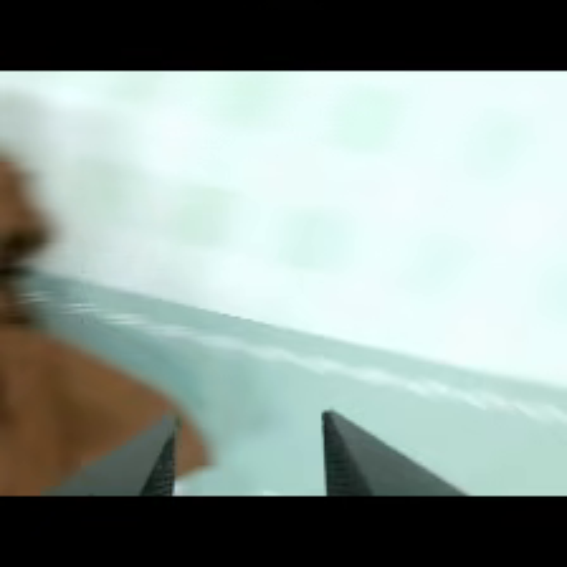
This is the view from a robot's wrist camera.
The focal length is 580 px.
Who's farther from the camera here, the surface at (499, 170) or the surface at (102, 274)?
The surface at (102, 274)
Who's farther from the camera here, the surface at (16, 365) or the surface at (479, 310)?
The surface at (16, 365)
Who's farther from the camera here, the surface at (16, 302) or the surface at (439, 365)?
The surface at (16, 302)
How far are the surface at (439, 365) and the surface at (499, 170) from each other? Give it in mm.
124 millimeters
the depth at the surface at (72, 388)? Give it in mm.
412 millimeters
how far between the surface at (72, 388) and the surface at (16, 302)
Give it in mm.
76 millimeters
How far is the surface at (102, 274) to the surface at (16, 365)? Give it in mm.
91 millimeters
